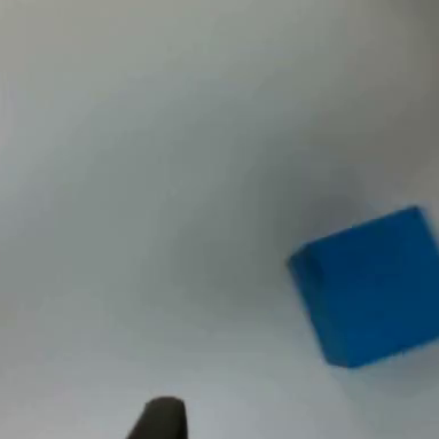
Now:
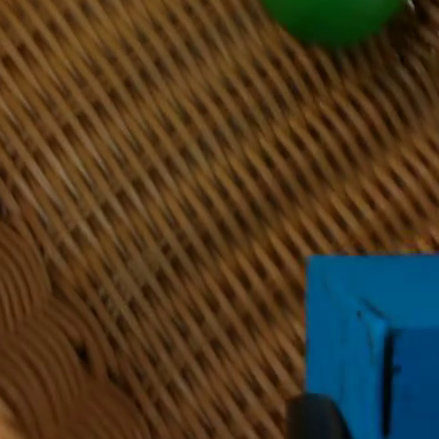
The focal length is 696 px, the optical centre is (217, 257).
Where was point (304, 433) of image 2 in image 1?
on the gripper
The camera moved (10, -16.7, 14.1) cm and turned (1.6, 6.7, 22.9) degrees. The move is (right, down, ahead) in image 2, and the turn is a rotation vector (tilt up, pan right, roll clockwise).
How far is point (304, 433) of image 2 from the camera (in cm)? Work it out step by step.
Match in image 1: it moves with the camera, so can't triangulate
Depth ≈ 9.8 cm
